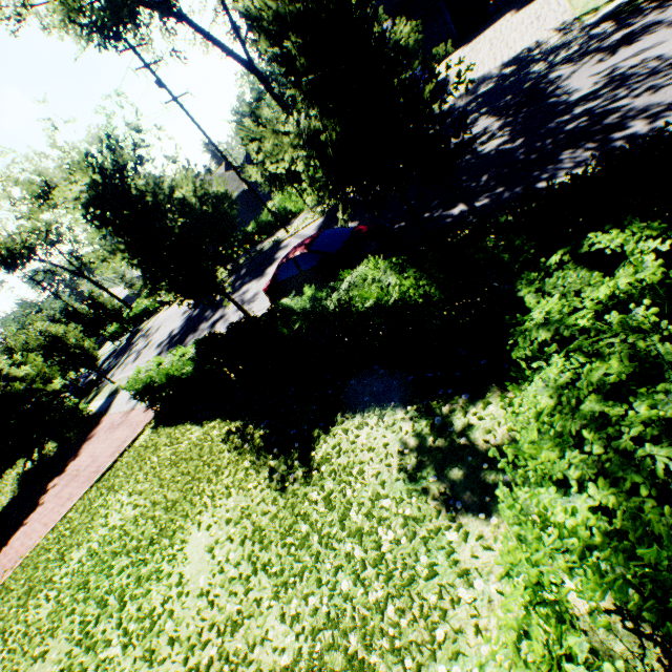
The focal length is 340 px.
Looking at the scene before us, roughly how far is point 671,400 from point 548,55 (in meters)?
17.4

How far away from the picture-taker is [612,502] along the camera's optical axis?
1748 mm

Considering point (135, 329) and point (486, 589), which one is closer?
point (486, 589)

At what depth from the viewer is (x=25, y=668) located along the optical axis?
571cm

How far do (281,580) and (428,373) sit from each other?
3.50 m

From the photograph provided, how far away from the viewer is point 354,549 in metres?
3.89

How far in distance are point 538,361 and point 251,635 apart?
437cm

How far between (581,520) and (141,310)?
47225 mm

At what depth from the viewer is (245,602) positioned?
4297 millimetres

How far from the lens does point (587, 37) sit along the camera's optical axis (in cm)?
1198

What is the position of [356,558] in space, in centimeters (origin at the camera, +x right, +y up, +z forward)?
(23, -253, 383)

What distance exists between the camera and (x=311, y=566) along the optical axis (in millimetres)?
4027

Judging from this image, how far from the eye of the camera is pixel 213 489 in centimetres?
664

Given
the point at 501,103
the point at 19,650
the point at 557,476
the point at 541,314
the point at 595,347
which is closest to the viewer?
the point at 557,476

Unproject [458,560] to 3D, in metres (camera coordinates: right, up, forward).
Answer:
(1.17, -2.15, 3.22)

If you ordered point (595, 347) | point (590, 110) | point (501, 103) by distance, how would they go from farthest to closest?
point (501, 103) → point (590, 110) → point (595, 347)

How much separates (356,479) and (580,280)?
3586mm

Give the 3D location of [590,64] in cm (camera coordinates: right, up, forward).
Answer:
(780, 832, 1030)

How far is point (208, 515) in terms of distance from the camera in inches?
243

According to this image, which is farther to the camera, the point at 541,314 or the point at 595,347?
the point at 541,314

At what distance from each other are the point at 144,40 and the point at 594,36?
20.1m

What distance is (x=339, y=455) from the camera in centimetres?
532
